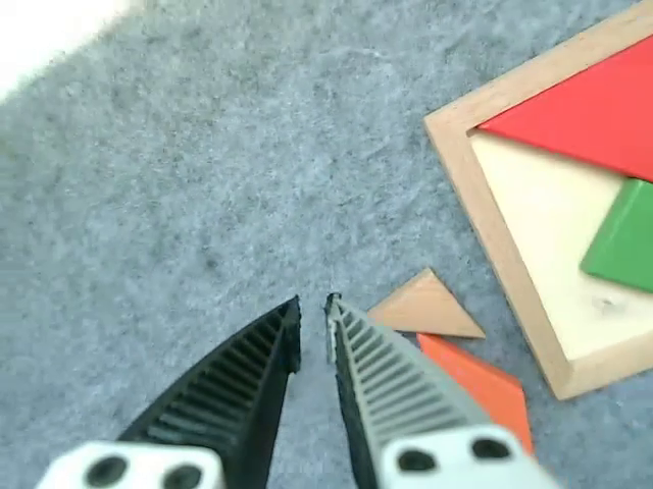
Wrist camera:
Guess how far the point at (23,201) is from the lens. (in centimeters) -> 17.6
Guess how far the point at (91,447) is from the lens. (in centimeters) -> 7.5
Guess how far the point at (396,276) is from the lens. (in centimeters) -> 17.4
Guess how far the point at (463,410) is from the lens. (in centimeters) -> 8.5
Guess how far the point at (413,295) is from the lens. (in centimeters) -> 16.7
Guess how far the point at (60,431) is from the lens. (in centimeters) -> 20.9
